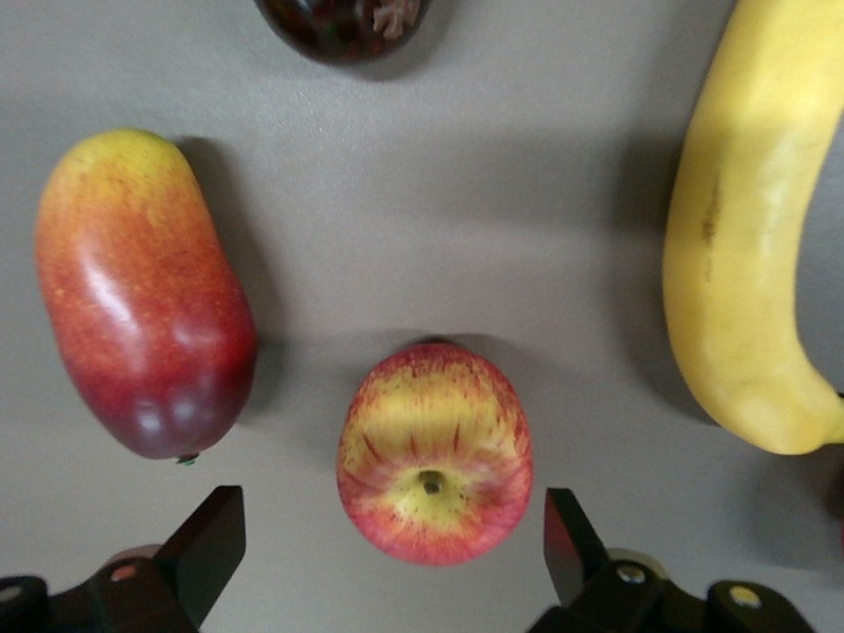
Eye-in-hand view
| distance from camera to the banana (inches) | 6 |
